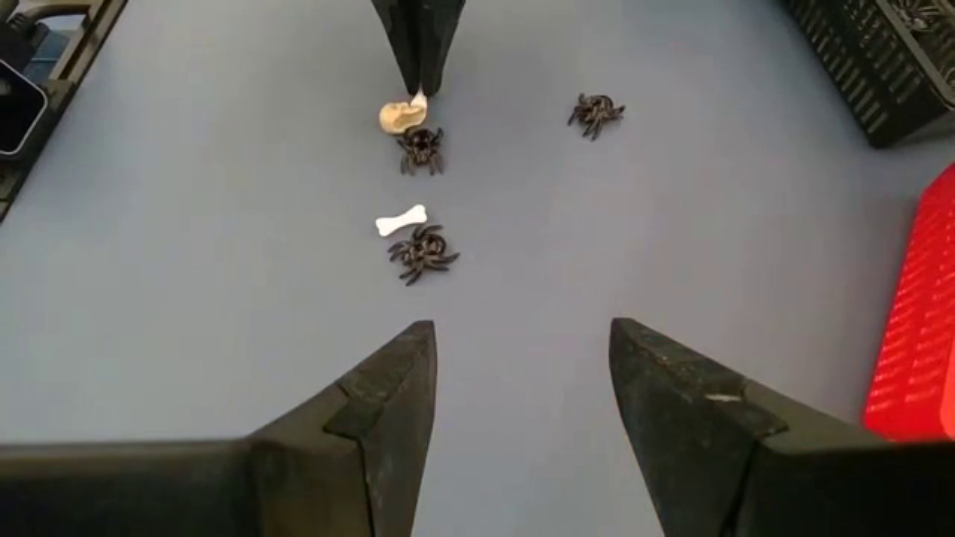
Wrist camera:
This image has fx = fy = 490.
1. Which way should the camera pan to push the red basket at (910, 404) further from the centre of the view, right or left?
Left.
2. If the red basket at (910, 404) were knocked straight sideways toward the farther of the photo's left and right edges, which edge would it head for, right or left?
Left.
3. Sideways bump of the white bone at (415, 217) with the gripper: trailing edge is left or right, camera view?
Right.
